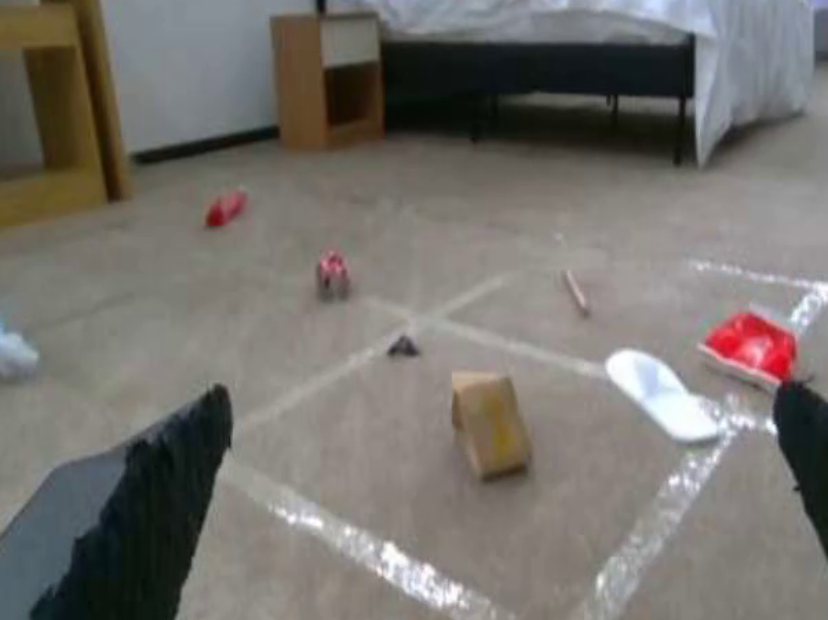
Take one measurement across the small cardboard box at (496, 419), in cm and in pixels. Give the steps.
Actual size ≈ 8.9 cm
Endpoints: (457, 432), (520, 412)
Size in pixels = sqrt((520 - 457)^2 + (432 - 412)^2) = 66 px
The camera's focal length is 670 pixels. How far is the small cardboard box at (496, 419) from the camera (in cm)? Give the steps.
Depth = focal length * actual size / size in pixels = 670 * 8.9 / 66 = 90.3 cm
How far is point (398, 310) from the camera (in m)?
1.44
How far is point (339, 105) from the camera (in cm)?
319.7
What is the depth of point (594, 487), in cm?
89.6
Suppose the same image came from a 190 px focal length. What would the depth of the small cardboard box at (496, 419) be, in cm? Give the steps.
Depth = focal length * actual size / size in pixels = 190 * 8.9 / 66 = 25.6 cm
